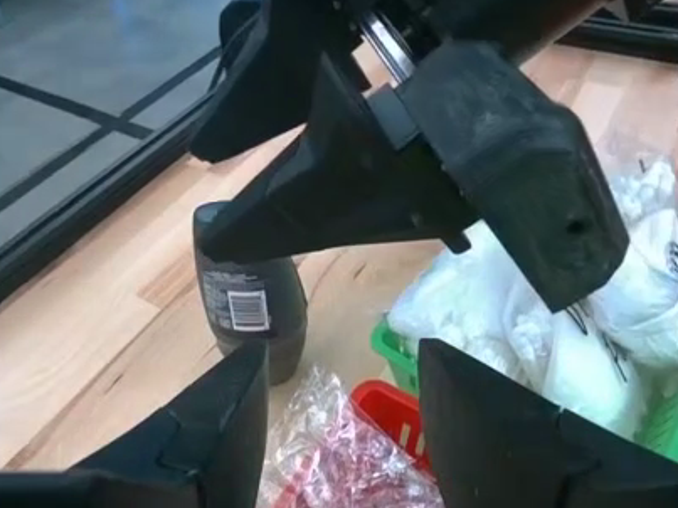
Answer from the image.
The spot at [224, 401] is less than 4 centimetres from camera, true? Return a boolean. false
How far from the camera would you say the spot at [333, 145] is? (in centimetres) Somewhere near 13.3 centimetres.
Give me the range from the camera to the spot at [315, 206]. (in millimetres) The depth is 151 millimetres.
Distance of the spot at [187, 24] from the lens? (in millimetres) Somewhere near 2665 millimetres.
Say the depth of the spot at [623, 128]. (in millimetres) 417 millimetres.
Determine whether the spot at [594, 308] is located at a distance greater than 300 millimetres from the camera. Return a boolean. false
